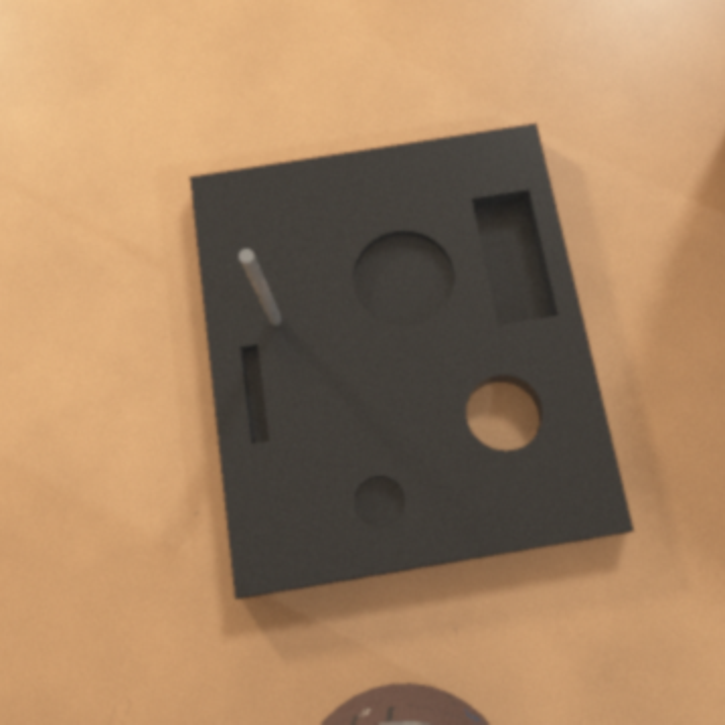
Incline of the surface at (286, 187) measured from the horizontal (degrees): 0
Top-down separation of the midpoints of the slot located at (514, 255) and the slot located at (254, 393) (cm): 11
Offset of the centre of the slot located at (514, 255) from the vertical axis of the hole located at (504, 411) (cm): 6
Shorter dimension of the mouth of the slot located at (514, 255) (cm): 2
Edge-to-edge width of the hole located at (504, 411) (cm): 3
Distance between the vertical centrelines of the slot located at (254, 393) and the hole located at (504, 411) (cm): 9
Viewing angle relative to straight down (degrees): 15
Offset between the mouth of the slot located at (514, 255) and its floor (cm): 1
